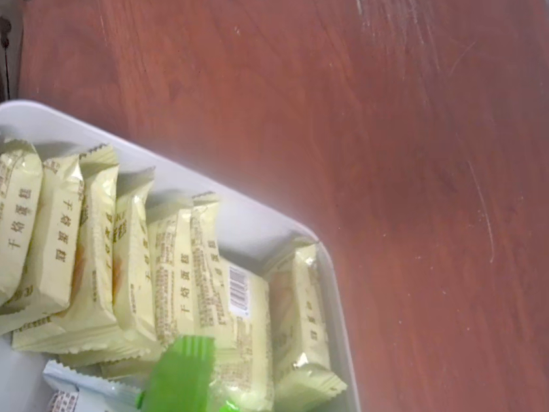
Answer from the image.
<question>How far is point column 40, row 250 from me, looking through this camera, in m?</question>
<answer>roughly 0.155 m</answer>
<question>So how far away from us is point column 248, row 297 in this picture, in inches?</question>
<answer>roughly 9.0 in</answer>
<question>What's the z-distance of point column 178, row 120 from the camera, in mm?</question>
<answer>roughly 280 mm</answer>
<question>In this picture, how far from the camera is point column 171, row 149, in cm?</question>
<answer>roughly 27.2 cm</answer>
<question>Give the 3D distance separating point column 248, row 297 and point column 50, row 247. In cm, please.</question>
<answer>roughly 10.7 cm</answer>
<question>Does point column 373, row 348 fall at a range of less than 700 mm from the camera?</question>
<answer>yes</answer>
